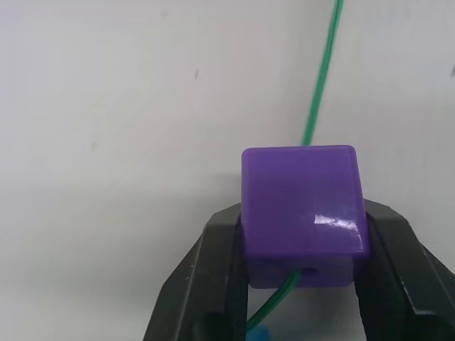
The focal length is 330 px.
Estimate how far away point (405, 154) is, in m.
0.11
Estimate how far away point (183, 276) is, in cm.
6.6
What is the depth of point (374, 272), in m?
0.07
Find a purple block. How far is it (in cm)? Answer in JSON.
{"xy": [304, 221], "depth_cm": 7.5}
